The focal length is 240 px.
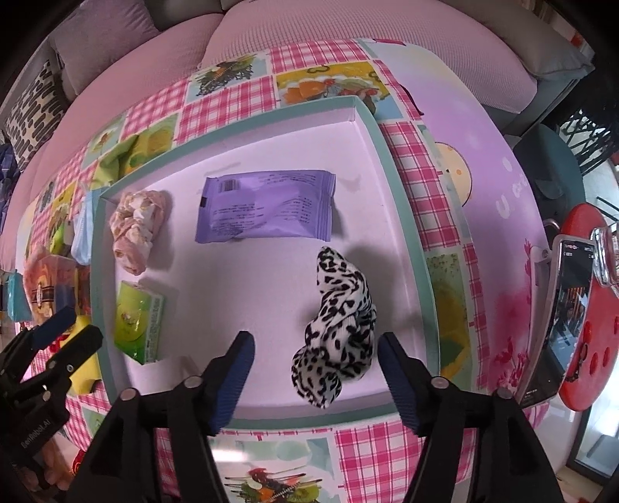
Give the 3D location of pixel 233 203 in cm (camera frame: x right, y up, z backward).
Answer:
(-6.0, 5.2, -16.6)

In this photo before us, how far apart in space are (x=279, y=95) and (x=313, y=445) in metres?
0.33

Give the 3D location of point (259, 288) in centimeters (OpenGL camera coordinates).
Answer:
(-4.0, -1.1, -17.0)

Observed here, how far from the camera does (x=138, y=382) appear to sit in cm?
17.4

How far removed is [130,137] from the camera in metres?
0.21

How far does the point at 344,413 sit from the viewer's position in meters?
0.14

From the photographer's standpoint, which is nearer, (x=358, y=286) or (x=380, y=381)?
(x=358, y=286)

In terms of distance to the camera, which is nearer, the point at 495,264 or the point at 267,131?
the point at 495,264

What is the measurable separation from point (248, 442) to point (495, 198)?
306 millimetres

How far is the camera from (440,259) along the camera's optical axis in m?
0.16

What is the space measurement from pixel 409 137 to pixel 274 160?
0.12 metres

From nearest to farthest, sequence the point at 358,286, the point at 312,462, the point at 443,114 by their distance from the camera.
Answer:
the point at 358,286
the point at 312,462
the point at 443,114

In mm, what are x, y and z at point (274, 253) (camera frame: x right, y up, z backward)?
(-29, 14, -172)

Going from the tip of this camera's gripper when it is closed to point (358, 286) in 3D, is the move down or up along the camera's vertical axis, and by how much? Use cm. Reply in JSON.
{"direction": "up", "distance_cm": 3.0}

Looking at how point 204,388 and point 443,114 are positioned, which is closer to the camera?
point 204,388

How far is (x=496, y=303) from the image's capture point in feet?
0.50

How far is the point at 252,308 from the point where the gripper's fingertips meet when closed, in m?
0.06

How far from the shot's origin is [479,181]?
0.538 feet

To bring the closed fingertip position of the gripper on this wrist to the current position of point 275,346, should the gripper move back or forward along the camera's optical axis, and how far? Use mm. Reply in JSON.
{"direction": "forward", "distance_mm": 34}

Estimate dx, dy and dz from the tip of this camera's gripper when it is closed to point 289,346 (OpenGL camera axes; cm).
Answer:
(-1.9, -1.6, -3.3)

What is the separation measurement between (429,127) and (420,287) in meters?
0.16

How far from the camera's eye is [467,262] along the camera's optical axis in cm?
15.7

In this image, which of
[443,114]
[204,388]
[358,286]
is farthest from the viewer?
[443,114]

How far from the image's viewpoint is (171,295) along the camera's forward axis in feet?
0.59

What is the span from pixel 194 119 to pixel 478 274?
332 millimetres

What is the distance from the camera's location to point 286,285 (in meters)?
0.17

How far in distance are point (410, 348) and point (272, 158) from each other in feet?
0.61
